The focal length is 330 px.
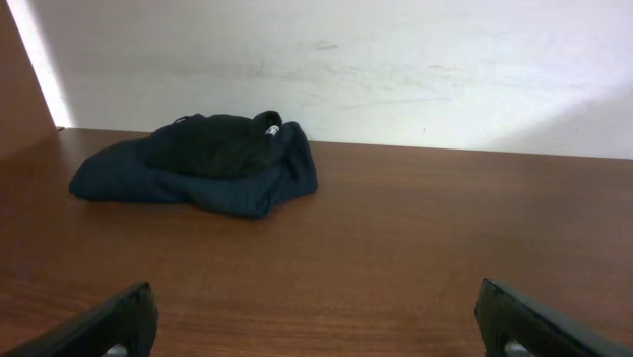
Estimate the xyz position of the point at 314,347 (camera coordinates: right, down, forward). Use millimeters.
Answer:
(-2, 134, 261)

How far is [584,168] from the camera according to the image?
55.0 centimetres

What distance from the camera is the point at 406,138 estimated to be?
0.613 meters

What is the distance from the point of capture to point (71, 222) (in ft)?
1.296

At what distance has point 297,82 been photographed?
0.583m

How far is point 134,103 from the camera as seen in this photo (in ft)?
2.072

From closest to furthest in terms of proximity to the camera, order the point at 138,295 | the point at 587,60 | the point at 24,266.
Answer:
the point at 138,295, the point at 24,266, the point at 587,60

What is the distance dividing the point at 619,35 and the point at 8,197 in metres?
0.911

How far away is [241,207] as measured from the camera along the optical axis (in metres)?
0.395

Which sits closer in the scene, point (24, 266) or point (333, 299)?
point (333, 299)

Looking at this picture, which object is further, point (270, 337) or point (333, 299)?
point (333, 299)

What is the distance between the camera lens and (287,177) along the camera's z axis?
0.452m

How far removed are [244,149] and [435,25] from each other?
355 mm

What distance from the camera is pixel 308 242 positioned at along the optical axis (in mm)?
372

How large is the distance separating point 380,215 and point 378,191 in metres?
0.058

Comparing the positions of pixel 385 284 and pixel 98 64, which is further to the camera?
pixel 98 64

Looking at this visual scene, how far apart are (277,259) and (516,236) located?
0.929 ft

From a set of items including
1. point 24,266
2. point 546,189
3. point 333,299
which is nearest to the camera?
point 333,299

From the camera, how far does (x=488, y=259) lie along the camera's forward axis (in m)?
0.353

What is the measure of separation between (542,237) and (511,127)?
0.871 feet

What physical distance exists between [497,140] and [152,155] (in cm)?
57.2

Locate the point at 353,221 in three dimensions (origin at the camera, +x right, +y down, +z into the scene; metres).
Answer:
(0.045, 0.053, 0.409)

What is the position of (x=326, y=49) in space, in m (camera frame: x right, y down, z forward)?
(0.017, -0.216, 0.551)
